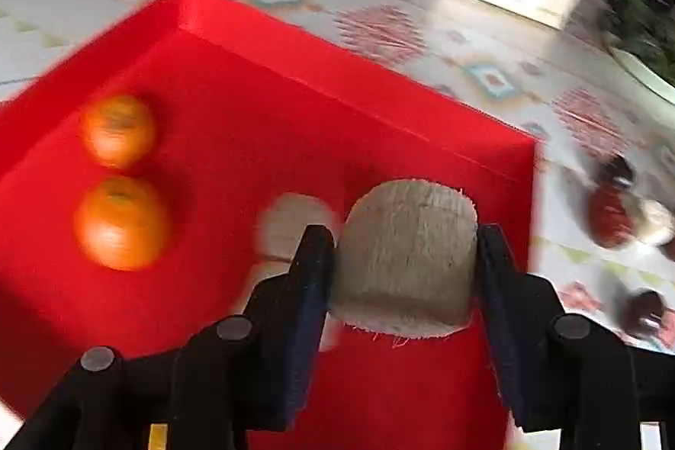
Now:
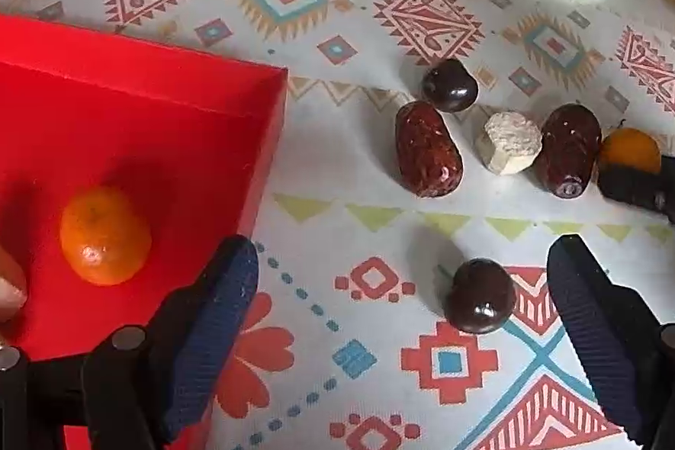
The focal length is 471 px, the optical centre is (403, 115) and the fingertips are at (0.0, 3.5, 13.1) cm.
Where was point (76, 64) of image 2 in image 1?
[353, 90]
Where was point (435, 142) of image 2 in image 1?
[622, 211]
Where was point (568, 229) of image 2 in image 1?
out of view
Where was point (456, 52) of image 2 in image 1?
[610, 151]
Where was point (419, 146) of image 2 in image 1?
[614, 211]
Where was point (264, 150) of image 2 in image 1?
[534, 194]
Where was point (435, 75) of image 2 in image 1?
[610, 165]
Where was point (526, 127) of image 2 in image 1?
[664, 213]
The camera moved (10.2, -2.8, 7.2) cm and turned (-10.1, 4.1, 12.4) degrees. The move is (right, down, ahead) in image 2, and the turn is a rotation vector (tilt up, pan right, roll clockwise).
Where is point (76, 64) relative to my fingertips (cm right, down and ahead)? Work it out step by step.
Match in image 1: (353, 90)
Lens distortion: too large to triangulate
Estimated depth ≈ 18.6 cm
Right of the camera ≈ -15.8 cm
Down from the camera ≈ -2.5 cm
Offset = (right, down, depth) - fingertips = (-15.8, -2.5, 18.6) - (0.0, 3.5, 13.1) = (-15.8, -6.0, 5.5) cm
Between the fingers? no
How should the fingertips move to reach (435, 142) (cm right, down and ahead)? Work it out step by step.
Match in image 1: (622, 211)
Lens distortion: too large to triangulate
Estimated depth ≈ 19.5 cm
Right of the camera = (x - centre x) × depth / focal length = (435 - 403) × 19.5 / 471 = 1.3 cm
Down from the camera = (y - centre y) × depth / focal length = (142 - 115) × 19.5 / 471 = 1.1 cm
Offset = (right, down, depth) - fingertips = (1.3, 1.1, 19.5) - (0.0, 3.5, 13.1) = (1.3, -2.4, 6.4) cm
Between the fingers? no
